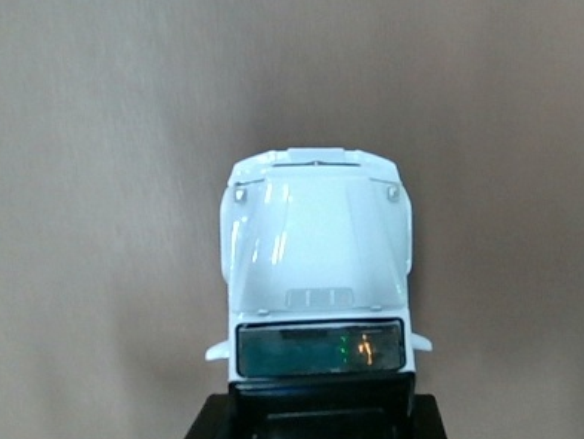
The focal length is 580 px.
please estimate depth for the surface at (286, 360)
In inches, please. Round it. 5
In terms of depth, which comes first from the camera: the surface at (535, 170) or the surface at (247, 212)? surface at (247, 212)
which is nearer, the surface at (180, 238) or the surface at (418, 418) surface at (418, 418)
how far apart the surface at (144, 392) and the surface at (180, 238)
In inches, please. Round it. 2
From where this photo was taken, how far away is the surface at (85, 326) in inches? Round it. 7
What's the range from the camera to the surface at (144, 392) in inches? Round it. 7
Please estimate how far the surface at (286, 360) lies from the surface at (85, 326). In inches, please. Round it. 3
